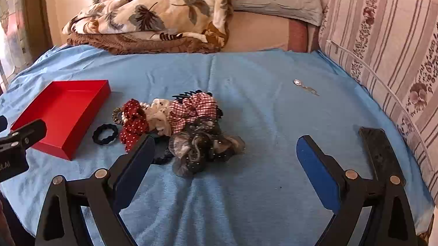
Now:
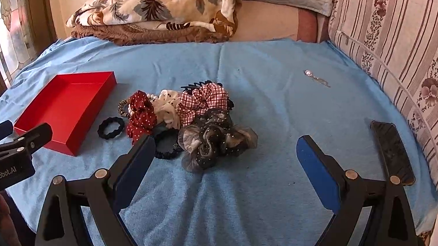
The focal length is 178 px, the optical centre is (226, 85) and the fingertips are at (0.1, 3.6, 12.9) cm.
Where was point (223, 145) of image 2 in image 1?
[211, 150]
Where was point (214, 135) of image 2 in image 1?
[202, 141]
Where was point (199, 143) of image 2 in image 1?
[188, 149]
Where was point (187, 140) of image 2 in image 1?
[178, 146]
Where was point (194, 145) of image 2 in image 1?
[184, 151]
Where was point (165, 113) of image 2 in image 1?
[157, 121]
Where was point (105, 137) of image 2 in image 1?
[99, 142]
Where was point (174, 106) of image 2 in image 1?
[165, 114]
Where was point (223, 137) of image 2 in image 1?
[211, 143]
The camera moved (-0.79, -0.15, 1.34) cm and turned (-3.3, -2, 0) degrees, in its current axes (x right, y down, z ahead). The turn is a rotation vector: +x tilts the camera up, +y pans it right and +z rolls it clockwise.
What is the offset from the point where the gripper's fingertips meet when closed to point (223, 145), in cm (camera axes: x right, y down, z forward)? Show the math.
Same point in image 1: (211, 150)
Lens distortion: small
With the camera's turn undone = (211, 150) rotated by (3.3, 2, 0) degrees = (217, 138)
Parallax in y = 138 - 145 = -7 px, too small to triangulate
Estimated depth ≈ 21.0 cm
Right of the camera ≈ -0.3 cm
Down from the camera ≈ 7.4 cm
From the fingertips = (right, down, depth) - fingertips = (-0.3, 7.4, 21.0) - (0.1, 3.6, 12.9) = (-0.4, 3.8, 8.1) cm
Is that point where the fingertips would close? no
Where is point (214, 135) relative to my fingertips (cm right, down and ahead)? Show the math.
Same point in image 1: (202, 141)
Lens distortion: small
With the camera's turn undone = (202, 141) rotated by (3.3, 2, 0) degrees = (209, 130)
Parallax in x = 209 - 214 = -5 px, too small to triangulate
Estimated depth ≈ 21.2 cm
Right of the camera ≈ -1.5 cm
Down from the camera ≈ 6.1 cm
From the fingertips = (right, down, depth) - fingertips = (-1.5, 6.1, 21.2) - (0.1, 3.6, 12.9) = (-1.6, 2.5, 8.3) cm
Is that point where the fingertips would close? no
